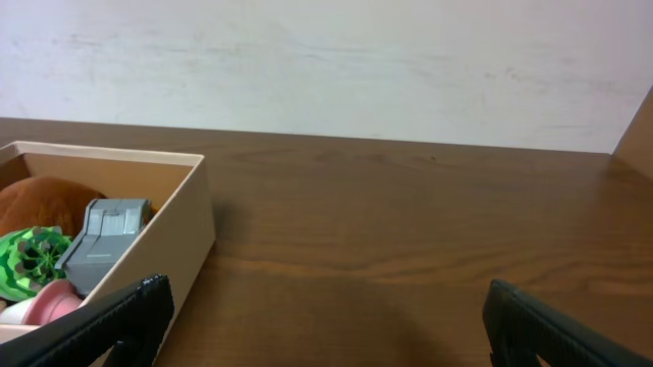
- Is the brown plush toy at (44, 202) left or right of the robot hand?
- left
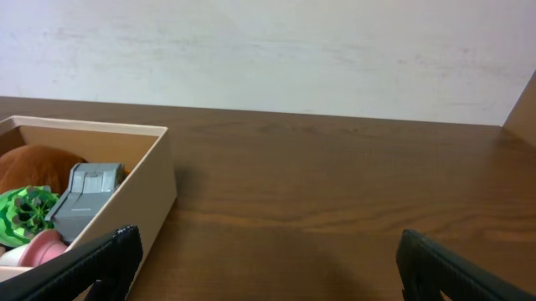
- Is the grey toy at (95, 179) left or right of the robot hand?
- left
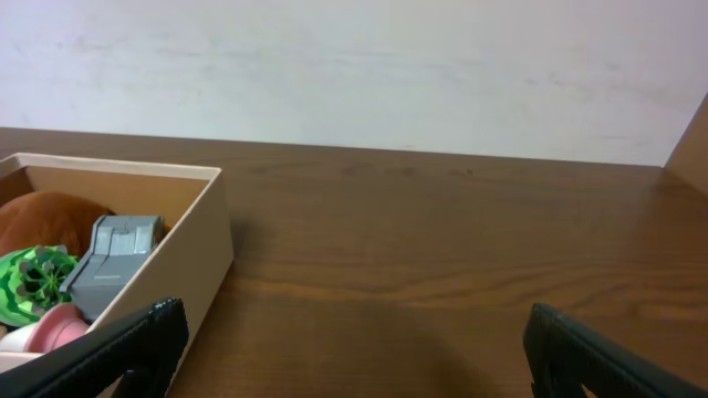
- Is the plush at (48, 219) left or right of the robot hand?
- left
